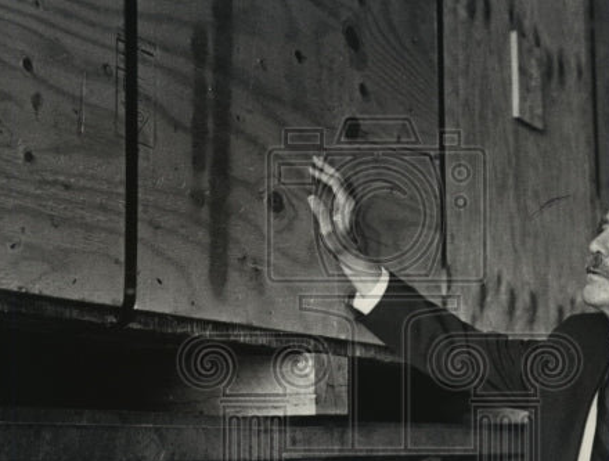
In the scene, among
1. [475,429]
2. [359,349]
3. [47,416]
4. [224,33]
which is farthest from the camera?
[475,429]

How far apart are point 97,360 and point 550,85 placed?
216 centimetres

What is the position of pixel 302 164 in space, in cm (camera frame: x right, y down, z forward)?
(0, -13, 337)

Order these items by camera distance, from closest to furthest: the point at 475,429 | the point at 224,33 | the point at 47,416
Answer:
the point at 47,416
the point at 224,33
the point at 475,429

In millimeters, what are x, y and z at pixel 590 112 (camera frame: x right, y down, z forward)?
(948, -390, 5595)

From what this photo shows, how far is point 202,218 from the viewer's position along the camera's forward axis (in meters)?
2.96

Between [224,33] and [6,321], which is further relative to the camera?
[224,33]

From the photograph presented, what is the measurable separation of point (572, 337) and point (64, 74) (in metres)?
1.36

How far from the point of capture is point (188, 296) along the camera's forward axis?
114 inches

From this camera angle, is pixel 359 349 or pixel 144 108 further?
pixel 359 349

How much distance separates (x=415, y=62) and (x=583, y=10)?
1739 mm

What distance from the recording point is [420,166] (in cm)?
393

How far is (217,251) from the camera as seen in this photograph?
3011 mm

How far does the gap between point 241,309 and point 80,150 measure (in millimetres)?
593

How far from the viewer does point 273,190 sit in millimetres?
3251

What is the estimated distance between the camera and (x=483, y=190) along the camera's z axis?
14.3 ft

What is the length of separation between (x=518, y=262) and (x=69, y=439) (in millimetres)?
2378

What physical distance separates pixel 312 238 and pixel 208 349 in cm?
37

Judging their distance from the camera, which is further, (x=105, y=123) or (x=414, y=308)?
(x=414, y=308)

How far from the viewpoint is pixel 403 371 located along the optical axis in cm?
412

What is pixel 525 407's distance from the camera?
156 inches

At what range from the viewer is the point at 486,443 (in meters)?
4.31

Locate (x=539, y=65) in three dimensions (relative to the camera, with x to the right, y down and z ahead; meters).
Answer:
(0.69, -0.48, 4.94)
